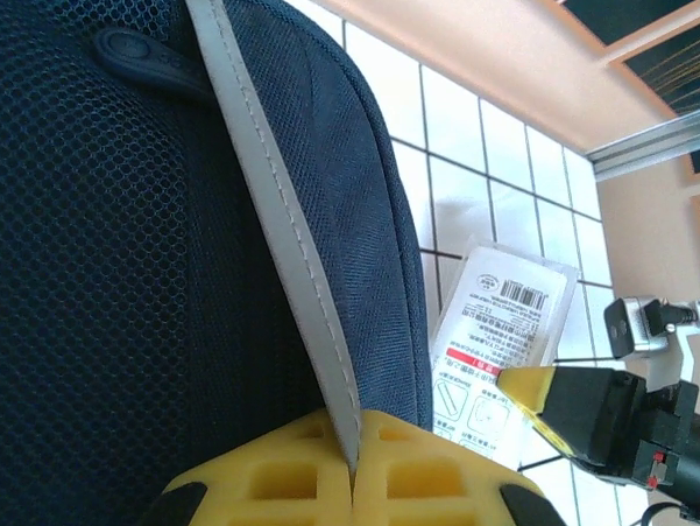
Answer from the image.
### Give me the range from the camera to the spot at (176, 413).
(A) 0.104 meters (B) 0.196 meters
(A)

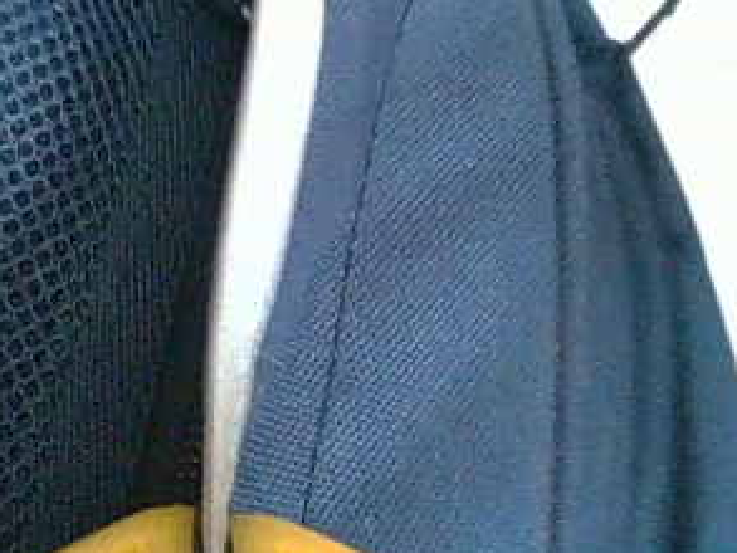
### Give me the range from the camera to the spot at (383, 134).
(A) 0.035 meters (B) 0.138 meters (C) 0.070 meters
(B)

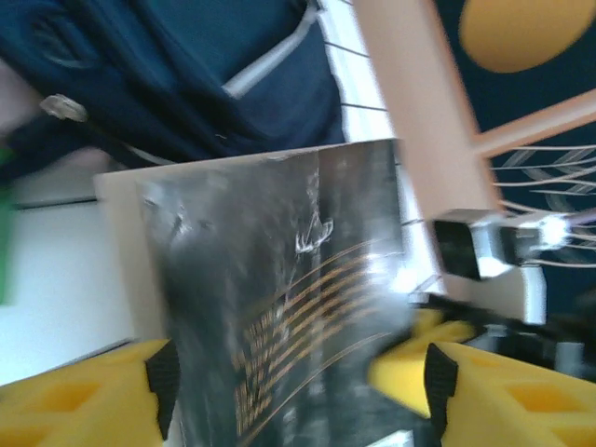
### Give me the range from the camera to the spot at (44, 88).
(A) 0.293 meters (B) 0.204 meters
(B)

